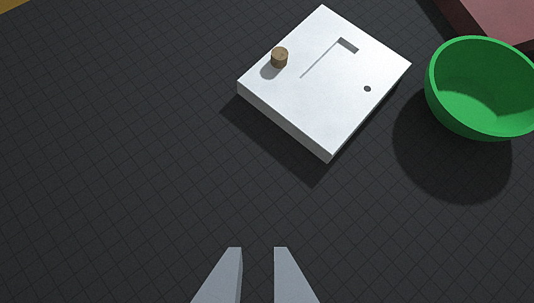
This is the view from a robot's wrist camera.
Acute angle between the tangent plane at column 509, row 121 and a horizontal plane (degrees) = 52
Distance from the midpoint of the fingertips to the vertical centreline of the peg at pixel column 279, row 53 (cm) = 17.3
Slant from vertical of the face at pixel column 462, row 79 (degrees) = 89
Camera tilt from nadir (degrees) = 23
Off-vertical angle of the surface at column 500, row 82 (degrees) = 38
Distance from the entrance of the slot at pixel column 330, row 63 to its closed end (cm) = 0.4
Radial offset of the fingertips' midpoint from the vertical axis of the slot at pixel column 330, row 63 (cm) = 18.3
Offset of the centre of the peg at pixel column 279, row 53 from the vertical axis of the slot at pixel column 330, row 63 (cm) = 4.5
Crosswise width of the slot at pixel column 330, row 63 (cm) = 2.1
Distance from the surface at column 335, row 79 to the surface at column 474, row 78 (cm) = 13.6
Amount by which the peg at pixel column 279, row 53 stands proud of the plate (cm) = 1.1
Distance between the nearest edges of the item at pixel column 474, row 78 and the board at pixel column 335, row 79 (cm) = 1.4
